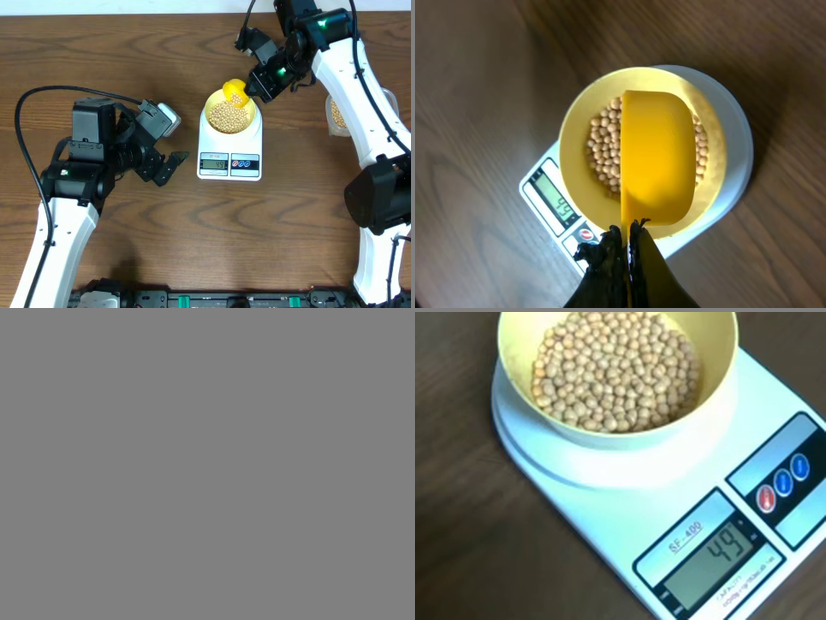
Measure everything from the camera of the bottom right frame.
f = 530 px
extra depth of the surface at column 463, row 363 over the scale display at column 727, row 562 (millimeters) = 70
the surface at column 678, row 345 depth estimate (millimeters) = 307
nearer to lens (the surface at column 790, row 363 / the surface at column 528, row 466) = surface at column 528, row 466
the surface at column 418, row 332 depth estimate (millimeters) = 365
